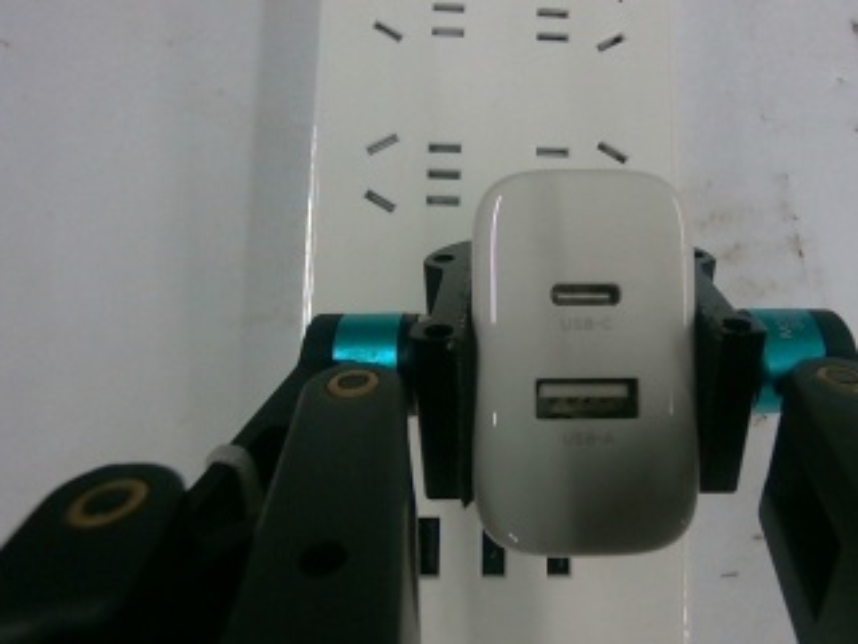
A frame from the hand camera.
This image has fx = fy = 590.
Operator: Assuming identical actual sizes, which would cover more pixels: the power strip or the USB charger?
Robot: the USB charger
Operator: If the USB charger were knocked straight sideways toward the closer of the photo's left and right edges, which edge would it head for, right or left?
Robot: right
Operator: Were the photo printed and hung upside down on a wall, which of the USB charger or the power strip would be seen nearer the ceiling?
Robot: the USB charger
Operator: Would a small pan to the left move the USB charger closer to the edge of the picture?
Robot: yes
